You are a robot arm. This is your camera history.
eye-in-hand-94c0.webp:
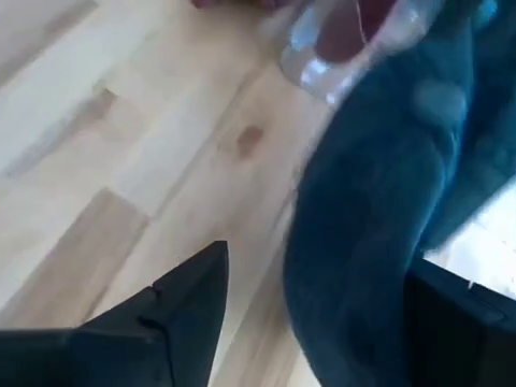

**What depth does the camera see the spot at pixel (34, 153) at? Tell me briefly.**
Looks like 22.7cm.

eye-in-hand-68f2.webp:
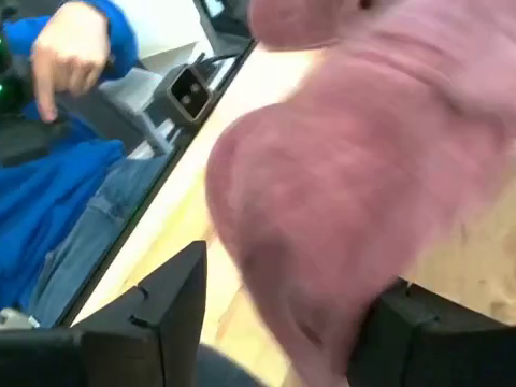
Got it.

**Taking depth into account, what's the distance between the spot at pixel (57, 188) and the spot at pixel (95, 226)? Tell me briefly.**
The distance is about 10.8cm.

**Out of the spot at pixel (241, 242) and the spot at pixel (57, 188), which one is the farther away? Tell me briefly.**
That would be the spot at pixel (57, 188).

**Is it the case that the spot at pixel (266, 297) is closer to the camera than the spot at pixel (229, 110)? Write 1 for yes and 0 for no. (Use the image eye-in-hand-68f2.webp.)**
1

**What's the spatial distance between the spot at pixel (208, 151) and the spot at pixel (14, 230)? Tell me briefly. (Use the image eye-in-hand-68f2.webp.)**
~48.7cm

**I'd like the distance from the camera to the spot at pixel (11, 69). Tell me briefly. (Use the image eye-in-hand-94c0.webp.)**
23.4cm or so.

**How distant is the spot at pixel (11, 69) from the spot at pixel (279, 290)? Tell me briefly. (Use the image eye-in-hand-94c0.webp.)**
The distance is about 24.2cm.

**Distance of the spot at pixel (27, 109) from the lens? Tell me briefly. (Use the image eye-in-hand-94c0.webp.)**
The depth is 23.2cm.

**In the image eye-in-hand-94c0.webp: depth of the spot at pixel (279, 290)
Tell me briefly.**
Roughly 26.8cm from the viewpoint.

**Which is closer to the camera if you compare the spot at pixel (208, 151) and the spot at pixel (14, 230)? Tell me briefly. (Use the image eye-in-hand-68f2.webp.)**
The closer one is the spot at pixel (208, 151).

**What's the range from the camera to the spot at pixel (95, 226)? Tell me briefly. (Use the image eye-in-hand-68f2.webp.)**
Its depth is about 62.0cm.

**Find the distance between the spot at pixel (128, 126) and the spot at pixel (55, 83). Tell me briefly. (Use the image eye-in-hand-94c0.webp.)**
My estimate is 5.5cm.

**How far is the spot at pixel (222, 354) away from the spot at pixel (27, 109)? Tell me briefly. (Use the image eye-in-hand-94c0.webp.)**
About 21.0cm apart.

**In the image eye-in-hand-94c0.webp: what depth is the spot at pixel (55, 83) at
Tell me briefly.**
That's 24.4cm.

